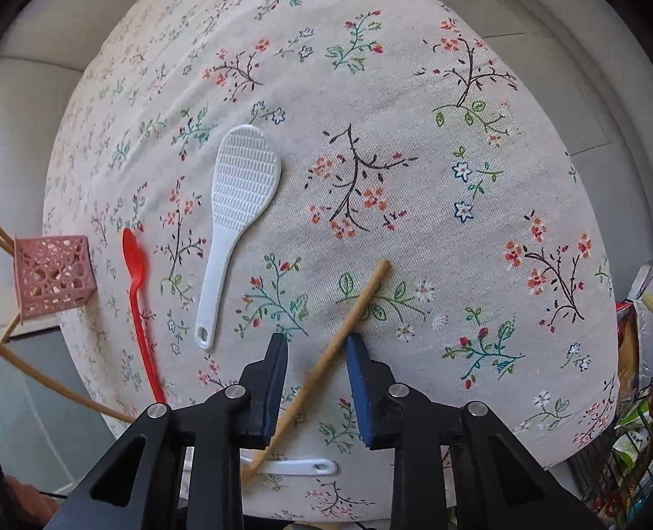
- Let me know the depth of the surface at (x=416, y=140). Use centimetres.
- Around 10.6 cm
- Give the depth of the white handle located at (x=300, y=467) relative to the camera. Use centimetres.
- Around 13.9 cm
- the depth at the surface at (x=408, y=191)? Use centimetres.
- Around 11.0 cm
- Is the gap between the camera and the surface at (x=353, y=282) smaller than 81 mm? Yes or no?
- No
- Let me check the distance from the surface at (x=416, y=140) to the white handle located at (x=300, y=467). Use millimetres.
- Around 205 mm
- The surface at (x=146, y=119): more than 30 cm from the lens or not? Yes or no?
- No
